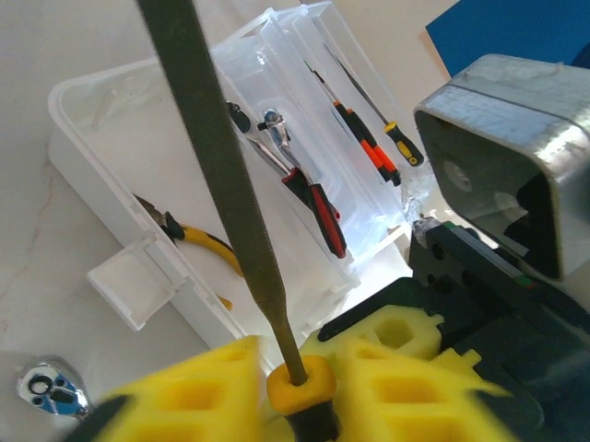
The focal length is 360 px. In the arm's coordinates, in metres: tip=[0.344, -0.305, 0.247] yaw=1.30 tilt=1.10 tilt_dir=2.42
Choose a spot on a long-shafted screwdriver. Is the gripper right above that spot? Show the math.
Long-shafted screwdriver: pixel (221, 166)
Spot straight below the gripper: (87, 388)
Gap right in the picture ≈ -0.043 m (measured in the arm's xy plane; from this camera angle, the point appears right of the landing spot)
Gap up in the picture ≈ 0.021 m
Picture right, in the arm's axes = (cos(yaw), sin(yaw)) = (cos(1.30), sin(1.30)) = (0.267, 0.964)
Picture up, in the arm's axes = (-sin(yaw), cos(yaw)) = (-0.964, 0.267)
Move = gap right × picture right + gap up × picture up = -0.043 × (0.267, 0.964) + 0.021 × (-0.964, 0.267) = (-0.032, -0.036) m
New position = tip + move = (0.344, -0.305) + (-0.032, -0.036) = (0.312, -0.341) m
Distance to move = √((-0.032)² + (-0.036)²) = 0.048 m
Lined up (within 0.02 m)? 0.048 ≥ 0.02, so no
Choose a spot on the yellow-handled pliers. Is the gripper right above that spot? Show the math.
Yellow-handled pliers: pixel (207, 241)
Spot straight below the gripper: (87, 388)
Gap right in the picture ≈ 0.068 m
Gap up in the picture ≈ 0.123 m
Picture right, in the arm's axes = (cos(yaw), sin(yaw)) = (cos(1.30), sin(1.30)) = (0.267, 0.964)
Picture up, in the arm's axes = (-sin(yaw), cos(yaw)) = (-0.964, 0.267)
Move = gap right × picture right + gap up × picture up = 0.068 × (0.267, 0.964) + 0.123 × (-0.964, 0.267) = (-0.100, 0.098) m
New position = tip + move = (0.344, -0.305) + (-0.100, 0.098) = (0.244, -0.207) m
Distance to move = √((-0.100)² + 0.098²) = 0.140 m
Lined up (within 0.02 m)? 0.140 ≥ 0.02, so no
